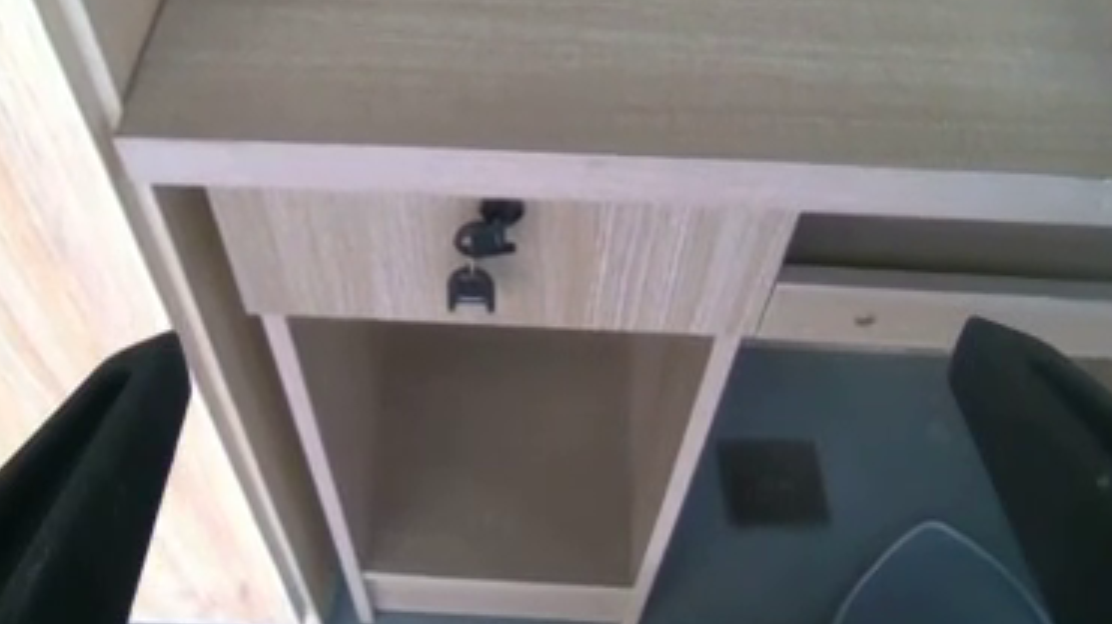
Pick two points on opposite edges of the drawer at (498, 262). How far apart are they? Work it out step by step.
Physical size ≈ 28.2 cm
Edges: (230, 252), (775, 273)
Size in pixels = √((775 − 230)² + (273 − 252)²) = 545 px
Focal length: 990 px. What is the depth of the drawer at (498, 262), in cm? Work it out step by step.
Distance from the camera = focal length × physical size ÷ size in pixels = 990 × 28.2 ÷ 545 = 51.2 cm
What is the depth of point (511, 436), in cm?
102.3
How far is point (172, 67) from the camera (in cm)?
45.8
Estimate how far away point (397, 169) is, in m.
0.44
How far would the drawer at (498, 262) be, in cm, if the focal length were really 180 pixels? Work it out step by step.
Distance from the camera = focal length × physical size ÷ size in pixels = 180 × 28.2 ÷ 545 = 9.3 cm
